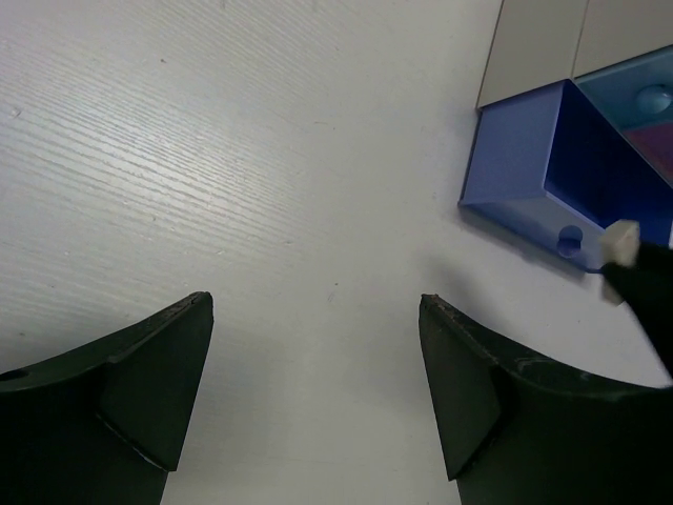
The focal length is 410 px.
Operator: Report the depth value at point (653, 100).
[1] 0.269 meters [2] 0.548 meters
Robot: [1] 0.269 meters
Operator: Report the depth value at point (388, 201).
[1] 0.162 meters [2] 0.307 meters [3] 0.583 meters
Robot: [2] 0.307 meters
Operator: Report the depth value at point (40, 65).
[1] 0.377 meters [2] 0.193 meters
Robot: [2] 0.193 meters
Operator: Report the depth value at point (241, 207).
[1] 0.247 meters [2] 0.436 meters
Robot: [1] 0.247 meters
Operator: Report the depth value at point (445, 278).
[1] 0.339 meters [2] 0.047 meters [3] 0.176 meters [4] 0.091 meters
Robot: [1] 0.339 meters
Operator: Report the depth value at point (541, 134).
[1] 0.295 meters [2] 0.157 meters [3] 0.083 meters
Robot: [1] 0.295 meters
